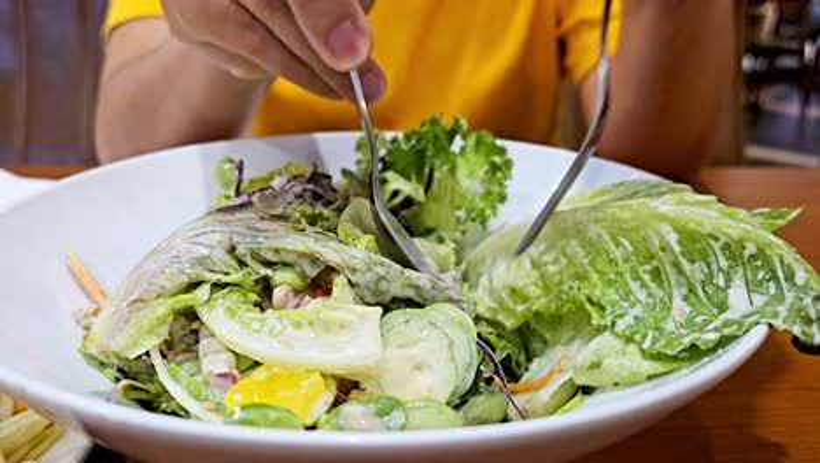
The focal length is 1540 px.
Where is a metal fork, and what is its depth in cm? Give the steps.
Pixel: (377, 199)
Endpoints: (351, 71), (423, 272)
Span in the image = sqrt((423 - 351)**2 + (272 - 71)**2) = 214 px
Physical span ~ 8.6 cm
Depth = focal length * physical span / span in the image = 1540 * 8.6 / 214 = 61.9 cm
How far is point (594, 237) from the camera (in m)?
0.60
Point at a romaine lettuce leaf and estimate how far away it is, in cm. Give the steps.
Pixel: (240, 265)
Endpoints: (104, 307), (454, 290)
Span in the image = sqrt((454 - 104)**2 + (307 - 290)**2) = 350 px
Physical span ~ 13.0 cm
Depth = focal length * physical span / span in the image = 1540 * 13.0 / 350 = 57.2 cm
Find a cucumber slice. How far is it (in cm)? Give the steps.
Pixel: (452, 332)
Endpoints: (419, 309), (475, 370)
Span in the image = sqrt((475 - 419)**2 + (370 - 309)**2) = 83 px
Physical span ~ 2.9 cm
Depth = focal length * physical span / span in the image = 1540 * 2.9 / 83 = 53.8 cm
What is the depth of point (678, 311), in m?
0.55
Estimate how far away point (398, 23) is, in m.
0.94
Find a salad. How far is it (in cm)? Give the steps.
Pixel: (449, 334)
Endpoints: (86, 318), (812, 270)
Span in the image = sqrt((812 - 86)**2 + (318 - 270)**2) = 728 px
Physical span ~ 26.6 cm
Depth = focal length * physical span / span in the image = 1540 * 26.6 / 728 = 56.3 cm
